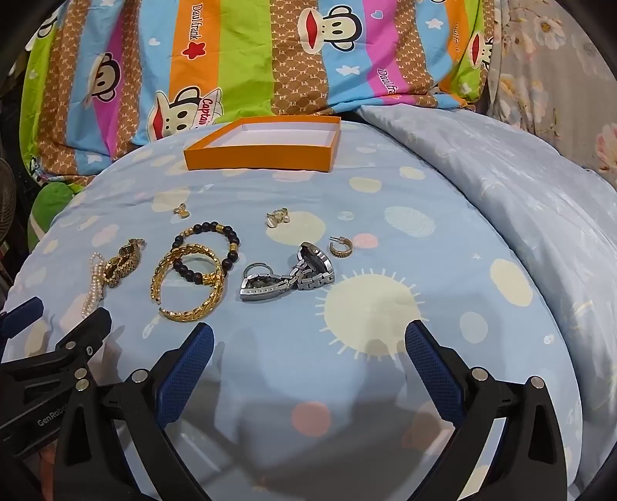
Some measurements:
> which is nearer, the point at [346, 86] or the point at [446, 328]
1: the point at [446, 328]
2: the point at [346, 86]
1
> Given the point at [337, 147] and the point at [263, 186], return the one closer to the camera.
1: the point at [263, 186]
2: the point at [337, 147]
1
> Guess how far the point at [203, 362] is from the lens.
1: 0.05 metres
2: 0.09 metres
2
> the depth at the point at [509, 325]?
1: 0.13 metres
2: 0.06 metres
1
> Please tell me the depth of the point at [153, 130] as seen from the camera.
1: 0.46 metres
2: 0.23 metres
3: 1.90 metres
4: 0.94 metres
1
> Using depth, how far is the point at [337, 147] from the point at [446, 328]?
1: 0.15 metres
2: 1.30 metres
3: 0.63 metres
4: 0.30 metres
4
